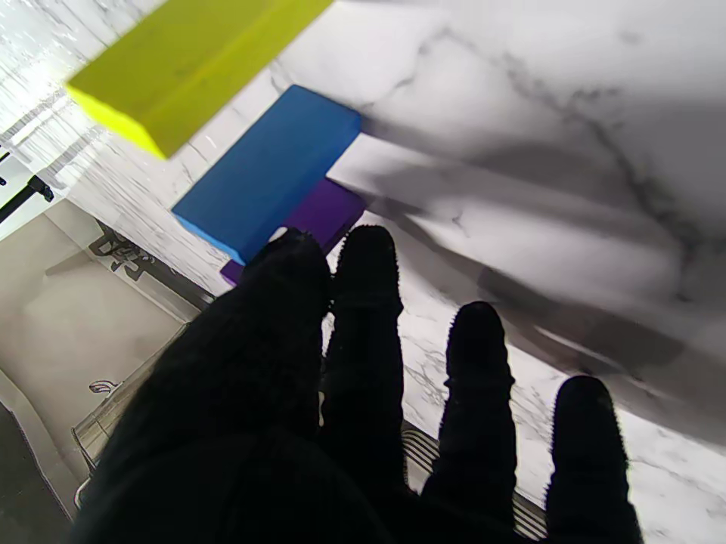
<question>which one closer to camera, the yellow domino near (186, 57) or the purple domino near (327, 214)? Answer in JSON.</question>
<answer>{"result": "yellow domino"}</answer>
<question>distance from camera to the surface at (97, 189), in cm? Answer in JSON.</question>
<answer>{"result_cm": 45.6}</answer>
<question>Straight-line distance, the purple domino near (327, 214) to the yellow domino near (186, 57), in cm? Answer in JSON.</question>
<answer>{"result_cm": 6.7}</answer>
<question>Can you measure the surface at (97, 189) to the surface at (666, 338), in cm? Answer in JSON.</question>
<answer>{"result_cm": 52.4}</answer>
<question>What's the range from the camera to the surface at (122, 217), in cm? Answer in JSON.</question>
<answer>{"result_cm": 52.3}</answer>
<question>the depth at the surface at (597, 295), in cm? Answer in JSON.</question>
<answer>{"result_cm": 9.8}</answer>
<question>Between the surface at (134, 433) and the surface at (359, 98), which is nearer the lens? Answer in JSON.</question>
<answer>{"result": "surface at (134, 433)"}</answer>
